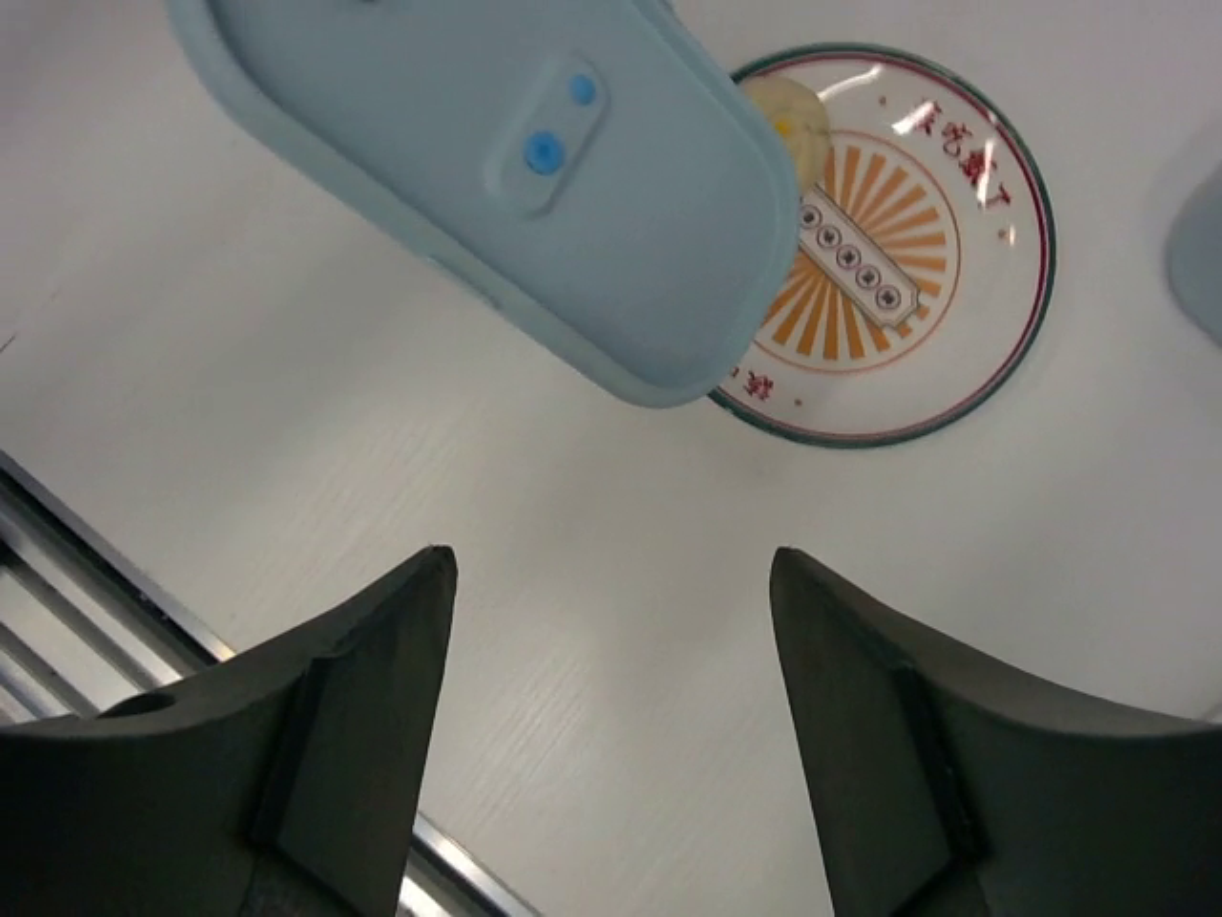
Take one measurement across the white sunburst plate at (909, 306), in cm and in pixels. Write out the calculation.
Real span ~ 19.4 cm
Edge pixels: (875, 444), (903, 54)
Apparent span = sqrt((903 - 875)**2 + (444 - 54)**2) = 391 px
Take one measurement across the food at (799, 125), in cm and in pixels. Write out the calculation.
Real span ~ 4.9 cm
Edge pixels: (772, 77), (823, 168)
Apparent span = sqrt((823 - 772)**2 + (168 - 77)**2) = 104 px
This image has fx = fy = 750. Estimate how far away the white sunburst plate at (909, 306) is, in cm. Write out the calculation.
Distance = focal length * real span / apparent span = 750 * 19.4 / 391 = 37.2 cm
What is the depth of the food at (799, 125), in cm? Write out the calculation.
Distance = focal length * real span / apparent span = 750 * 4.9 / 104 = 35.3 cm
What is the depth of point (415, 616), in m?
0.121
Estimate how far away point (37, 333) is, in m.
0.385
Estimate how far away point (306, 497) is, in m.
0.375
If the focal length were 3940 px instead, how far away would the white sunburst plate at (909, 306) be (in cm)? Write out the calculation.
Distance = focal length * real span / apparent span = 3940 * 19.4 / 391 = 195.5 cm
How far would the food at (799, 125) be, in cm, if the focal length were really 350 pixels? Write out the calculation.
Distance = focal length * real span / apparent span = 350 * 4.9 / 104 = 16.5 cm
